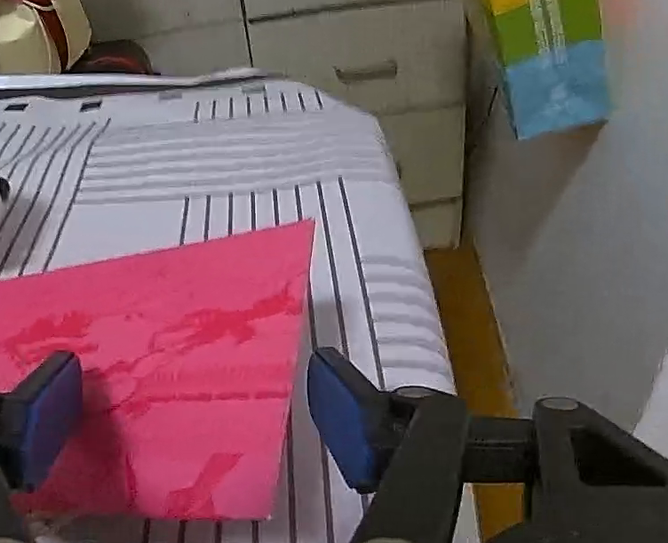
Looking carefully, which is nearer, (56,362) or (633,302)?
(56,362)

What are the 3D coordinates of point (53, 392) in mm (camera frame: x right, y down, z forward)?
(-53, 24, 119)

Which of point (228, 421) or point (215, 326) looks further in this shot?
point (215, 326)

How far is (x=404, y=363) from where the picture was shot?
0.218 meters

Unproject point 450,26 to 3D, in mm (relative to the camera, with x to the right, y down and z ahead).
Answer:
(198, -382, 999)

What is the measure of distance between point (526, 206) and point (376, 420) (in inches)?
33.73

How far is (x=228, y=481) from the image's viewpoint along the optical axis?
0.433 feet

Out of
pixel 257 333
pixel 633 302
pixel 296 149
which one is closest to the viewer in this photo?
pixel 257 333

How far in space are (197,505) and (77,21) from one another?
0.764 m

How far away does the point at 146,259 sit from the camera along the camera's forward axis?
0.193m

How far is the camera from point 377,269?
25.6 centimetres

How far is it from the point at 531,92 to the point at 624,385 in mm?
301

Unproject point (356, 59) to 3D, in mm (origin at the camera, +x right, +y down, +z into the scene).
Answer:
(43, -330, 1008)

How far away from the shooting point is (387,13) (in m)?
0.968

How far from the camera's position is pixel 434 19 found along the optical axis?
98.7 centimetres

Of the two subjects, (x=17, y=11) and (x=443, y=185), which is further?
(x=443, y=185)

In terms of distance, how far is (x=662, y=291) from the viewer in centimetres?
53.9

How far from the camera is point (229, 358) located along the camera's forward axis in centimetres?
15.5

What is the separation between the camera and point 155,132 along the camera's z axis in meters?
0.350

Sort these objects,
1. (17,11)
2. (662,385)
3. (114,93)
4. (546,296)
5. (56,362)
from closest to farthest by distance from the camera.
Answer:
(56,362)
(114,93)
(662,385)
(17,11)
(546,296)

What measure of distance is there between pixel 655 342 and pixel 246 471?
20.92 inches

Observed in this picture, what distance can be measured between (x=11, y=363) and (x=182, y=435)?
0.069 m

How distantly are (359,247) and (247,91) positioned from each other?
182 millimetres
